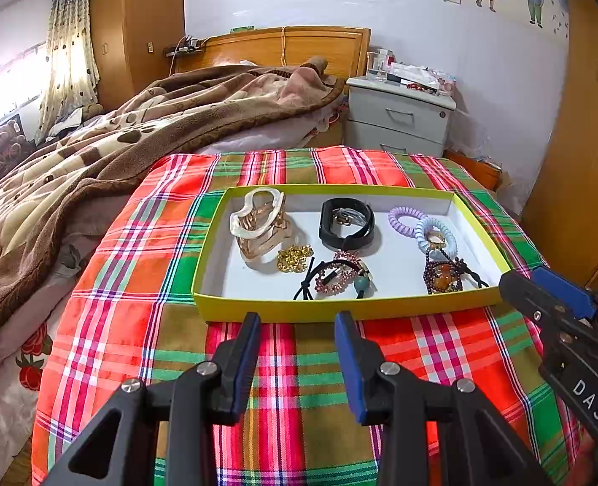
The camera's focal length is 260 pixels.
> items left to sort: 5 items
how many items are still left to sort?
there are 5 items left to sort.
> Please tell me whether the spot at pixel x=409, y=252 or the wooden headboard at x=308, y=46 is farther from the camera.
The wooden headboard at x=308, y=46
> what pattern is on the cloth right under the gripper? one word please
plaid
> If I'm looking through this camera, how far away is the spot at pixel x=277, y=92 (m)?
0.923 meters
> Taking depth into account, what's the distance between the wooden headboard at x=308, y=46 and the spot at pixel x=277, y=92 (m)?
0.488 meters
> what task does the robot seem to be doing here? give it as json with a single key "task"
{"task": "picking up or sorting small accessories in a shallow tray"}
> how far past the spot at pixel x=436, y=362 is the spot at pixel x=74, y=241, depth-wise
Measure in m.
0.165 meters
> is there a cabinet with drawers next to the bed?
yes, there's a grey one beside the headboard.
